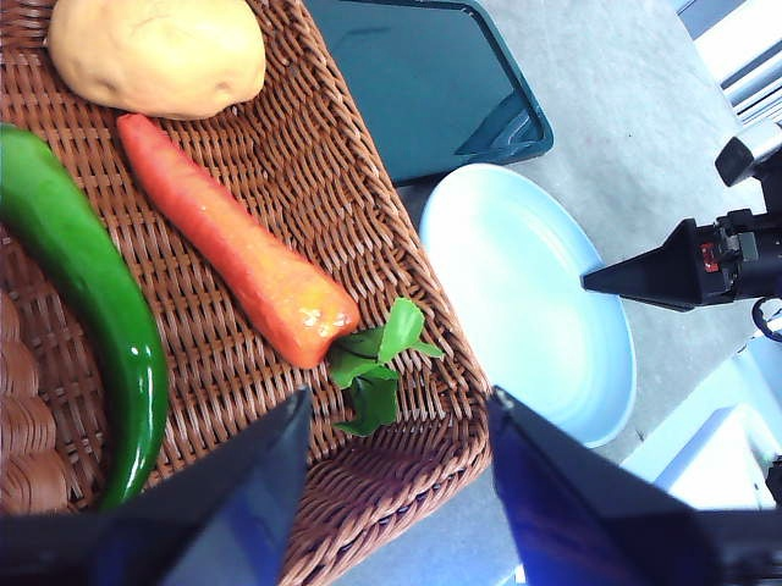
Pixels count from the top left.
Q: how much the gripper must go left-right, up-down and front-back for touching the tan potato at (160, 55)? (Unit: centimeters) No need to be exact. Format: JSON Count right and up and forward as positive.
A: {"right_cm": -10, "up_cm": 8, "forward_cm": 15}
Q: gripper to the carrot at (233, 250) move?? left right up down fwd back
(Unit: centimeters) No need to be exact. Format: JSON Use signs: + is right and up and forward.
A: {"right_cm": -7, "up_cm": 0, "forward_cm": 13}
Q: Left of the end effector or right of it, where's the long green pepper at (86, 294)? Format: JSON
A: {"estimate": "left"}
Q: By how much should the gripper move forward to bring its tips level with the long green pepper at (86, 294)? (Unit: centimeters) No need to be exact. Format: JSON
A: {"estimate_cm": 9}
